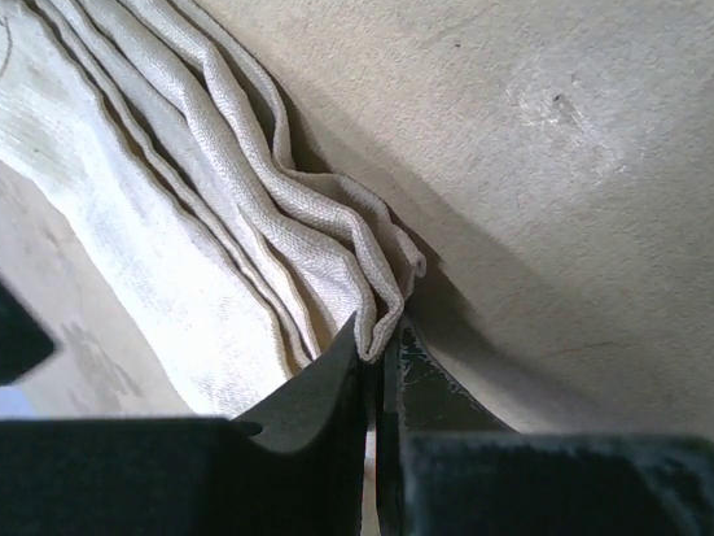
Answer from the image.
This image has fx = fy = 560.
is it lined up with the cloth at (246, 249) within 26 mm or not no
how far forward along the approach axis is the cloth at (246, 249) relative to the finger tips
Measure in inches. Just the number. 1.2
